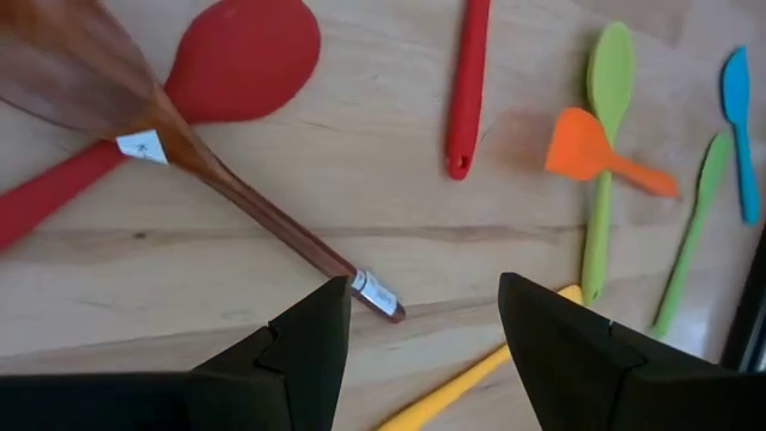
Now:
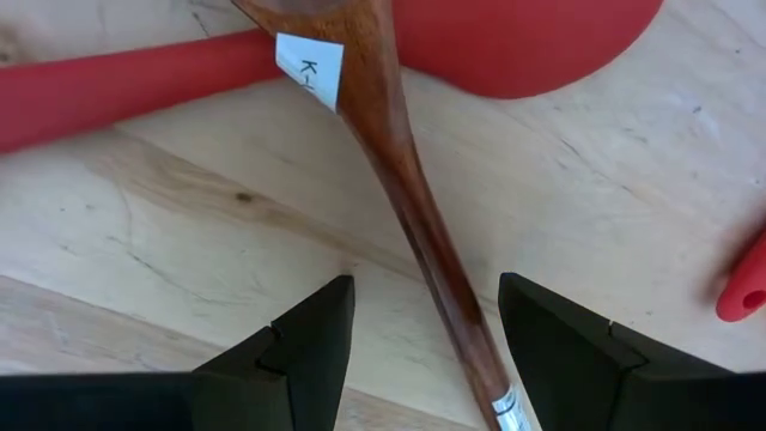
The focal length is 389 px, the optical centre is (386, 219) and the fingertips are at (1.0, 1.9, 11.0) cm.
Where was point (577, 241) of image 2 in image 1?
[350, 170]
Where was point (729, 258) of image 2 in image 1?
[442, 146]
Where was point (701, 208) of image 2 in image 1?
[413, 126]
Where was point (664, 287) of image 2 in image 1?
[417, 175]
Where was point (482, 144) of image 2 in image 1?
[264, 145]
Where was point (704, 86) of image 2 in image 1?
[373, 64]
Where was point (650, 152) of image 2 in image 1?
[363, 108]
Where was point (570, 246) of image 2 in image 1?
[344, 175]
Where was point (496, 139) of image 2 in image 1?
[271, 137]
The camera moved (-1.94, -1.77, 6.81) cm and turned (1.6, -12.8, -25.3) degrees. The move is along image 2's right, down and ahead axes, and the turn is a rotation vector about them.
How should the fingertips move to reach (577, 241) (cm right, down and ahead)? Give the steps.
Match in image 1: (350, 170)
Lens distortion: small
With the camera's turn undone = (350, 170) rotated by (-1.6, 12.8, 25.3) degrees = (457, 189)
Disparity in x = 457 − 577 = -120 px
Pixels from centre = 457 − 386 = 71 px
Depth = (focal length × move right − pixels from centre × move ahead) / disparity = (389 × (-1.94) − 71 × 6.81) / (-120) = (-754.66 − 483.51) / (-120) = -1238.17 / (-120) = 10.3 cm
Right of the camera = (x − centre x) × depth / focal length = (577 − 386) × 10.3 / 389 = 5.1 cm
Down from the camera = (y − centre y) × depth / focal length = (241 − 219) × 10.3 / 389 = 0.6 cm
Offset = (right, down, depth) − fingertips = (5.1, 0.6, 10.3) − (1.0, 1.9, 11.0) = (4.1, -1.3, -0.7) cm
Between the fingers? maybe
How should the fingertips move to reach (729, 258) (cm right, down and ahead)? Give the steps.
Match in image 1: (442, 146)
Lens distortion: small
With the camera's turn undone = (442, 146) rotated by (-1.6, 12.8, 25.3) degrees = (558, 205)
Disparity in x = 558 − 729 = -171 px
Pixels from centre = 558 − 386 = 172 px
Depth = (focal length × move right − pixels from centre × move ahead) / disparity = (389 × (-1.94) − 172 × 6.81) / (-171) = (-754.66 − 1171.32) / (-171) = -1925.98 / (-171) = 11.3 cm
Right of the camera = (x − centre x) × depth / focal length = (729 − 386) × 11.3 / 389 = 10.0 cm
Down from the camera = (y − centre y) × depth / focal length = (258 − 219) × 11.3 / 389 = 1.1 cm
Offset = (right, down, depth) − fingertips = (10.0, 1.1, 11.3) − (1.0, 1.9, 11.0) = (9.0, -0.8, 0.3) cm
Between the fingers? no
